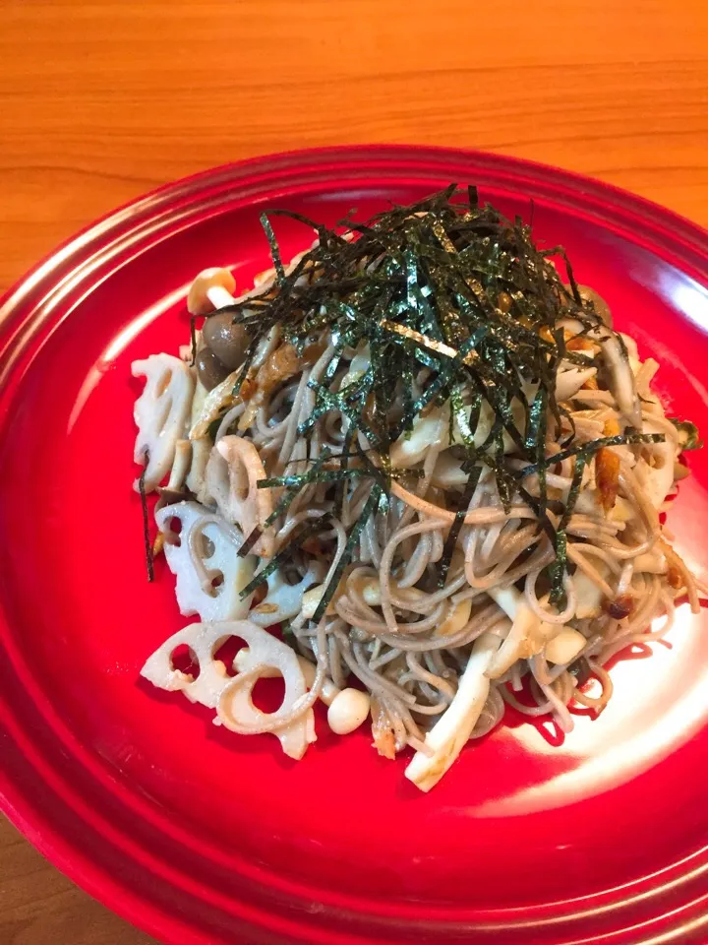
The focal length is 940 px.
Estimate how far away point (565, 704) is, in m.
0.27
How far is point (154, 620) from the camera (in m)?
0.28
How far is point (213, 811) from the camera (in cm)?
24.2
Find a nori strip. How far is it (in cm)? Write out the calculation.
Position in the image: (146, 519)
Opposite edges: (145, 451), (149, 581)
Size in pixels = √((149 - 145)² + (581 - 451)²) = 130 px
True size ≈ 4.0 cm
Distance = focal length × true size / size in pixels = 940 × 4.0 / 130 = 28.9 cm
